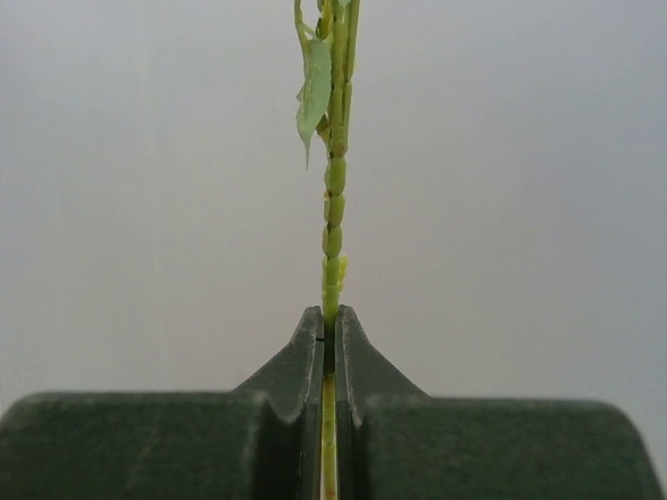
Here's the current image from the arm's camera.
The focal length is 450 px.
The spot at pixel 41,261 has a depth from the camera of 0.727 m.
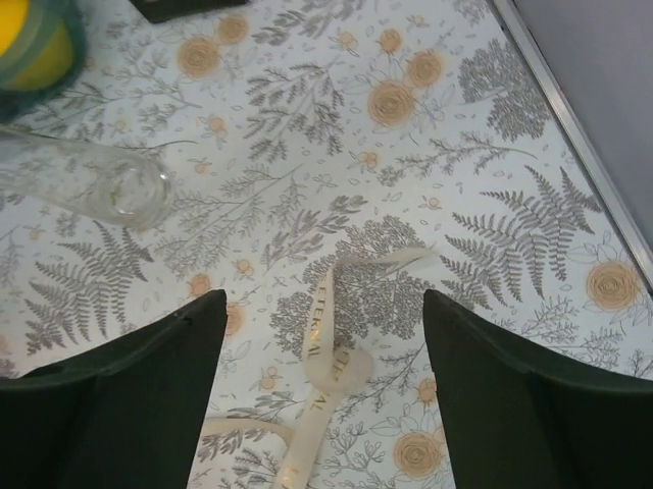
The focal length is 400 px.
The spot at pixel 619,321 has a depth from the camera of 0.327 m.
